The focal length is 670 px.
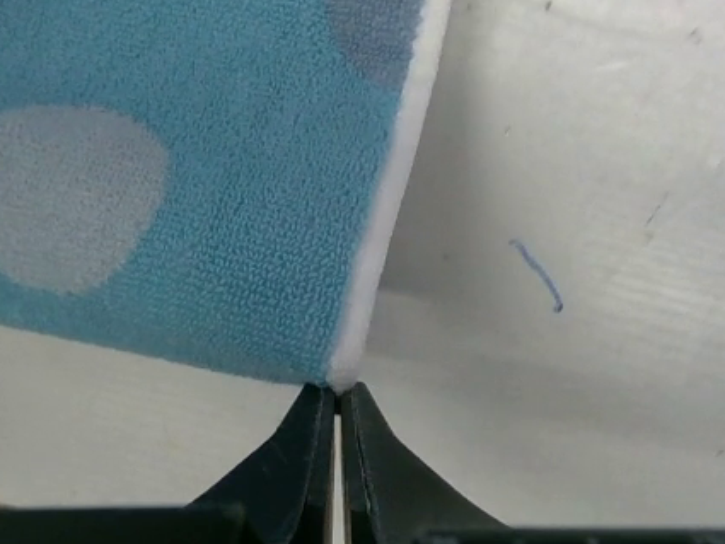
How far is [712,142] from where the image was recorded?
0.17 meters

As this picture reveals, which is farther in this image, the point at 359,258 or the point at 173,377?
the point at 173,377

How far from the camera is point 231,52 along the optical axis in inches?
6.06

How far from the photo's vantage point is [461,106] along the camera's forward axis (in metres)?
0.17

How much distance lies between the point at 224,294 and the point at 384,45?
6.7cm

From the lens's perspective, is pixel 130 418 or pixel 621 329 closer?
pixel 621 329

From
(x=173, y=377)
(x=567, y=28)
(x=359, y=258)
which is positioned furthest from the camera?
(x=173, y=377)

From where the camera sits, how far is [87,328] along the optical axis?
14.3 centimetres

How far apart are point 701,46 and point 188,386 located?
0.17m

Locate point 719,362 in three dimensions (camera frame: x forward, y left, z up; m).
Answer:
(0.182, -0.096, -0.025)

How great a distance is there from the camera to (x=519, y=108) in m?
0.17

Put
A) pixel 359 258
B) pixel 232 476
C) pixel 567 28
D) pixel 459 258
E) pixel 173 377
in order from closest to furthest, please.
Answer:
1. pixel 232 476
2. pixel 359 258
3. pixel 567 28
4. pixel 459 258
5. pixel 173 377

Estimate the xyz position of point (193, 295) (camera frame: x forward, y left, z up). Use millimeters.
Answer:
(135, 34, -5)

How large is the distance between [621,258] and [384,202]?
0.07 metres

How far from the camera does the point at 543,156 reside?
0.17 m

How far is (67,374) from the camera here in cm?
21.9

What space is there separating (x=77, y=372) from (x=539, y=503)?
155 millimetres

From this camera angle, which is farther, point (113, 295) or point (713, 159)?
point (713, 159)

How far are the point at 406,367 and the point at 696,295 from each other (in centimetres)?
8.1

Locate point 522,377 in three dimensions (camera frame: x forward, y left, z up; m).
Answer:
(0.192, -0.046, -0.030)

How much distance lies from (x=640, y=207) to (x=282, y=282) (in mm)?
97

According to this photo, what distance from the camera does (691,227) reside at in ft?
0.57

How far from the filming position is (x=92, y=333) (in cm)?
14.4
